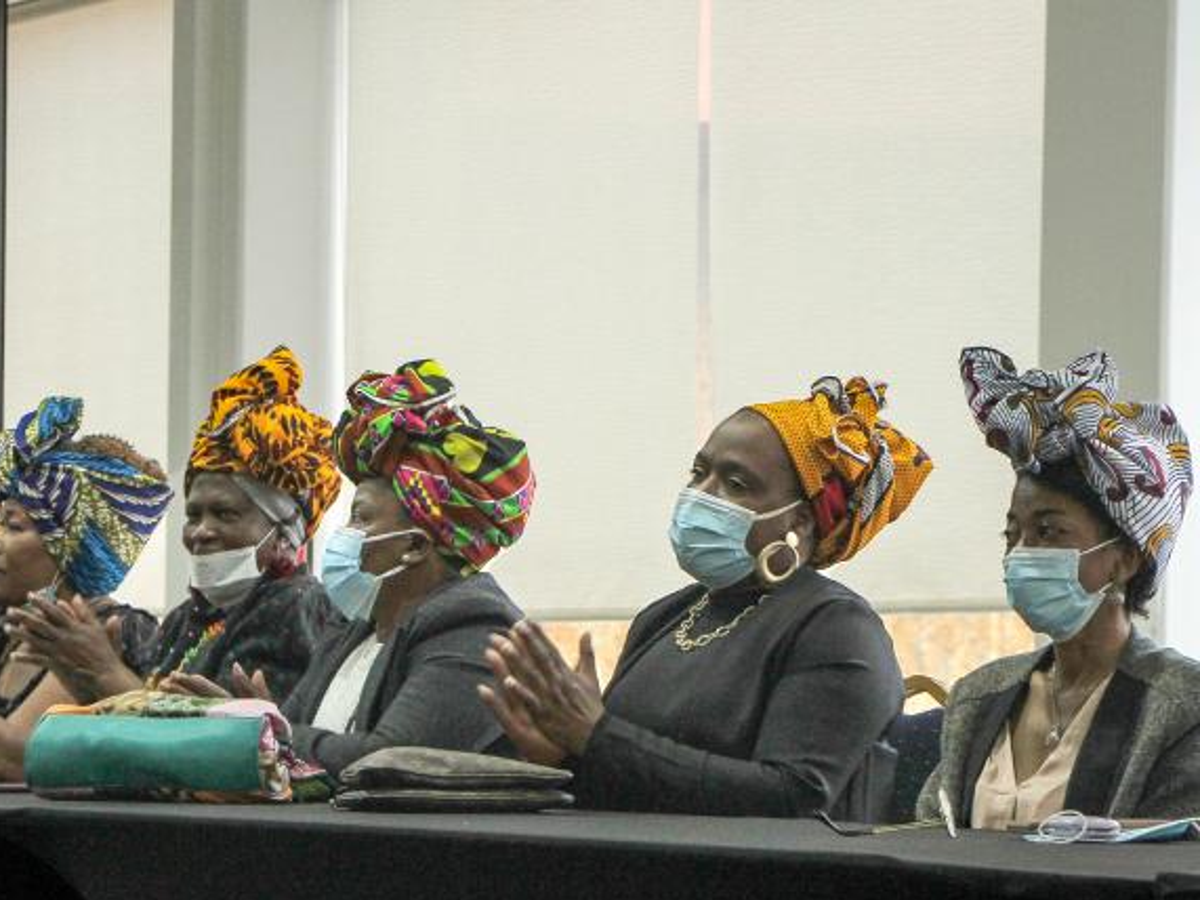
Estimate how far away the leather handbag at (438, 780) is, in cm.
543.2
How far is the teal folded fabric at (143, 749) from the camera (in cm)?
592.9
